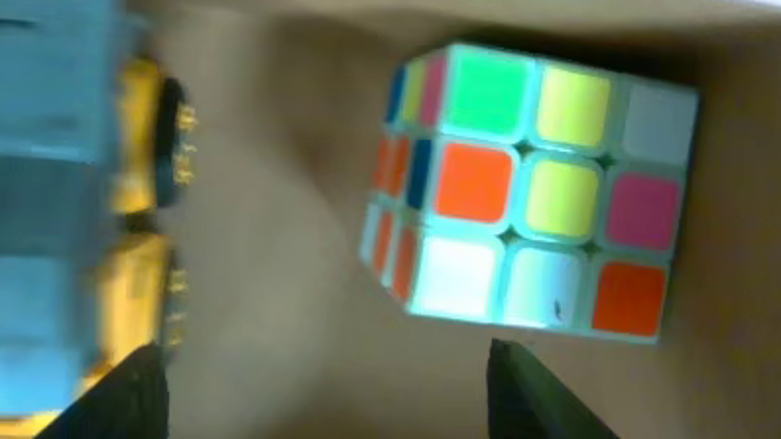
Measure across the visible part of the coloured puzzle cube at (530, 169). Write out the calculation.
Real size ~ 5.6 cm
Edge pixels: (504, 323), (550, 59)
Apparent size = sqrt((550 - 504)**2 + (323 - 59)**2) = 268 px
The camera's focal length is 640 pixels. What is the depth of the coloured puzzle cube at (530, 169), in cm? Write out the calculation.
Depth = focal length * real size / apparent size = 640 * 5.6 / 268 = 13.4 cm
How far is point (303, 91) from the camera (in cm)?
18.5
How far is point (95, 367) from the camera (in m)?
0.121
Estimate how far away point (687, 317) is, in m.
0.133
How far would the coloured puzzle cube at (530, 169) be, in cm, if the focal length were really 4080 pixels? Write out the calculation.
Depth = focal length * real size / apparent size = 4080 * 5.6 / 268 = 85.3 cm
